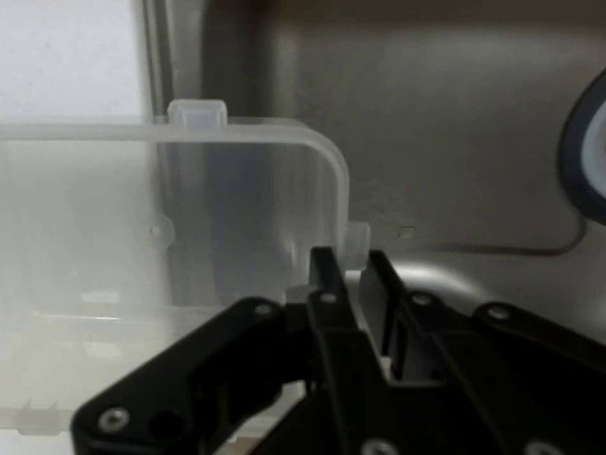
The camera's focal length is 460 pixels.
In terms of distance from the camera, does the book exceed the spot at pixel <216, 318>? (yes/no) not in this picture
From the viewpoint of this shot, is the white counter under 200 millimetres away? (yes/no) no
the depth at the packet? packet not visible
